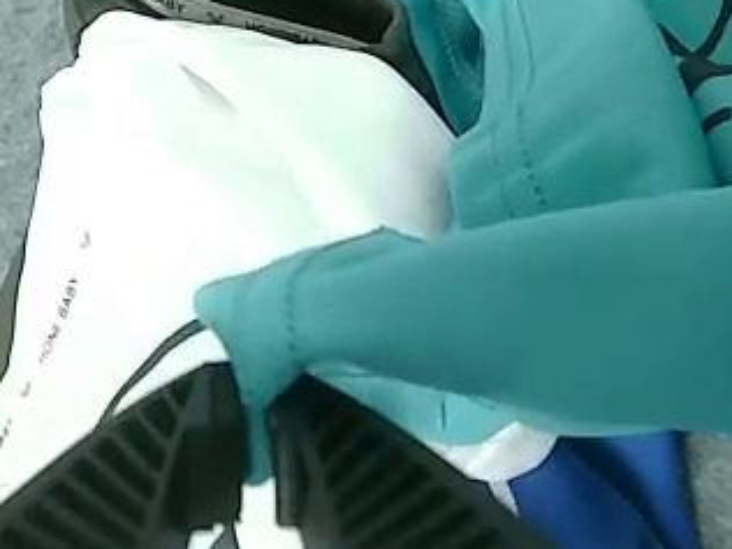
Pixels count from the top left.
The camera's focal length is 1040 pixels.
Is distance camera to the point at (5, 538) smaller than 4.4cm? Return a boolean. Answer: false
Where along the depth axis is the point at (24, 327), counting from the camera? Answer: 28.9cm
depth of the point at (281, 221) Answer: 20.7cm
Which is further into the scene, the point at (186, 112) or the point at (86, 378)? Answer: the point at (86, 378)
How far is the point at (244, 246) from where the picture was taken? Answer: 21.0cm
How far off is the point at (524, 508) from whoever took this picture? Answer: 22.7cm
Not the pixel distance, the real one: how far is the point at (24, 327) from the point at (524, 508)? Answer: 14.7cm
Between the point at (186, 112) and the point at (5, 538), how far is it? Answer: 14.1cm
